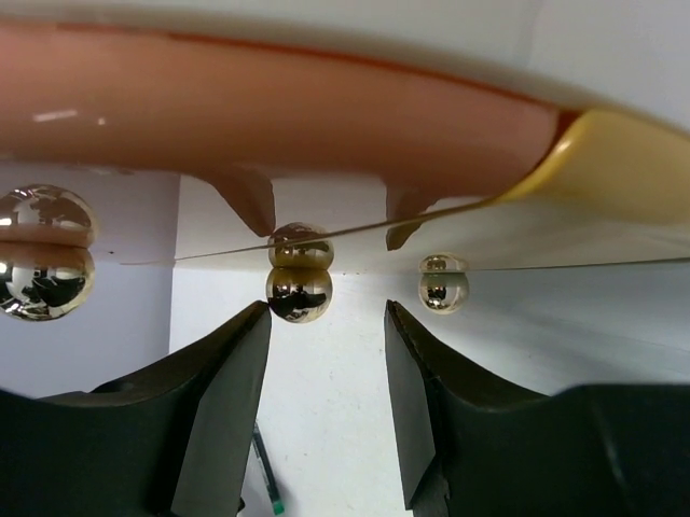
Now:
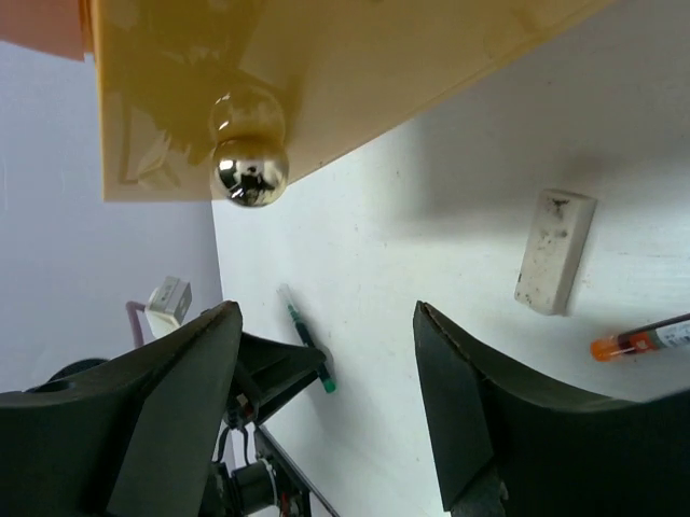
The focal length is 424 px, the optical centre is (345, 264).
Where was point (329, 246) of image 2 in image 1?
[300, 376]
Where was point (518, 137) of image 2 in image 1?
hidden
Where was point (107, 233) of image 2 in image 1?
hidden
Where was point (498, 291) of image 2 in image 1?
hidden
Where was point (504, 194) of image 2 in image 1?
hidden
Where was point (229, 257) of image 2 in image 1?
[184, 326]
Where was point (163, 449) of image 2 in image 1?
on the gripper
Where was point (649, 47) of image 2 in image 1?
[608, 377]
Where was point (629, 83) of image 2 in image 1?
hidden
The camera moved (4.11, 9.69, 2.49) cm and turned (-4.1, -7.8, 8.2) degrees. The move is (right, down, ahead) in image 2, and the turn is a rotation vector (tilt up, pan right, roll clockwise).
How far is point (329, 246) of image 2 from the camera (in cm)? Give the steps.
In image 1: (300, 376)
Lens distortion: small
With the camera's turn undone = (300, 376) rotated by (4.1, 7.8, -8.2) degrees = (372, 345)
Shift in y = 345 - 246 = 99 px
Pixels from centre = 345 - 264 = 81 px
Depth = (focal length × move down - pixels from centre × move ahead) / shift = (424 × 9.69 - 81 × 2.49) / 99 = (4108.56 - 201.69) / 99 = 3906.87 / 99 = 39.5 cm
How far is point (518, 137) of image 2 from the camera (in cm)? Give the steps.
In image 1: hidden, so can't triangulate
Estimated depth ≈ 20.2 cm
